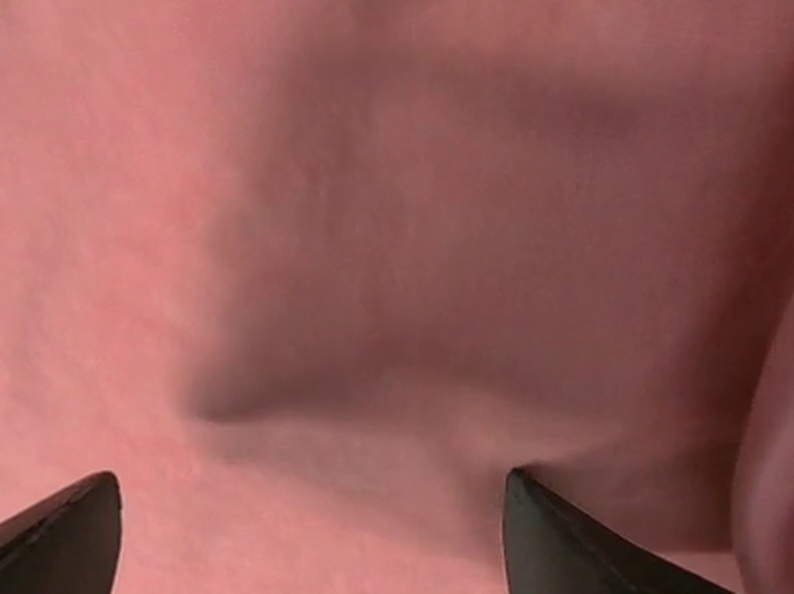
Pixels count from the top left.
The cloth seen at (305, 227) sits 2.0 in from the gripper's fingertips.
